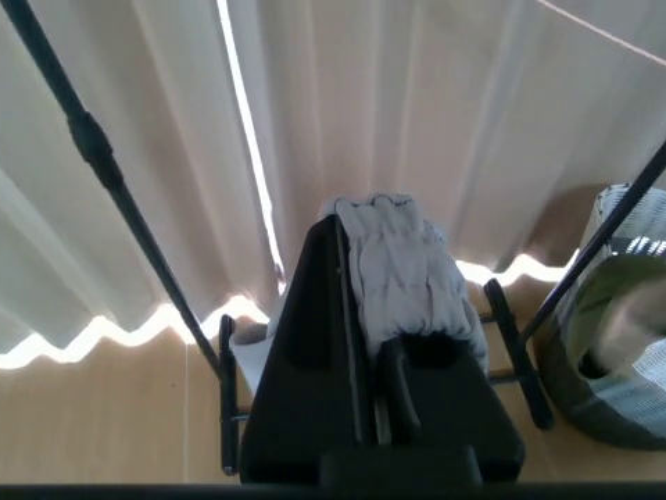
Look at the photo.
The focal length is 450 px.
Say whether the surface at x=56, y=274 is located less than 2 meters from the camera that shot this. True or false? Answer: True
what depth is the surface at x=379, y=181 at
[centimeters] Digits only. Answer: 85.6
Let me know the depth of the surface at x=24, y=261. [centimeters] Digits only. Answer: 93.7
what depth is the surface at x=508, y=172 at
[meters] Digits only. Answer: 0.917
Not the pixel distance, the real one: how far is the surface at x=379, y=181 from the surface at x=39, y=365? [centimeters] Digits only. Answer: 103.2
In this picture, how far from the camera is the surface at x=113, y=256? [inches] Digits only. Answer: 37.3
